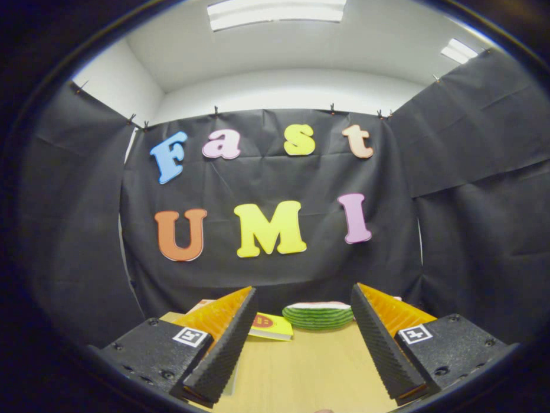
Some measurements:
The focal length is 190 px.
Under 2 m from the camera, pixel <313, 182>?
Yep
Would you say pixel <183, 234> lies more than 0.68 m from where the camera is?
Yep
If I drew a straight line from pixel <167, 204> to pixel <183, 234>, how long would it be? [metres]
Around 0.234 m
What is the Euclidean distance between pixel <143, 263> and pixel <393, 238>? [metres]
Around 1.509 m
I'd like to know how much farther pixel <143, 263> is than pixel <354, 341> from where the camera is. [metres]
Around 0.461 m
Would you say pixel <167, 204> lies more than 0.57 m from where the camera is?
Yep
What's the depth of pixel <356, 261> in this frame? [metres]
Around 0.933 m
Where along the depth axis is pixel <393, 238>, counting from the camera? [metres]
Around 0.949 m
